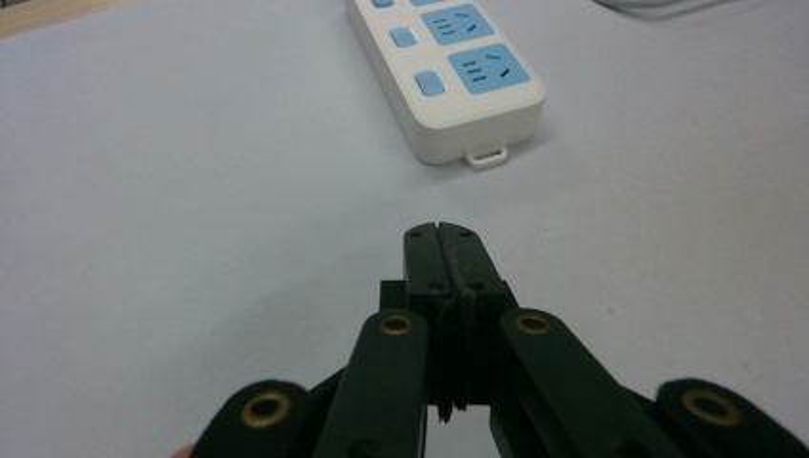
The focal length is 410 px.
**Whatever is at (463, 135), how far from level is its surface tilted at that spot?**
84 deg.

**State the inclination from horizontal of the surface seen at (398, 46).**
3 deg.

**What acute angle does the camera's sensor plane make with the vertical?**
58 deg.

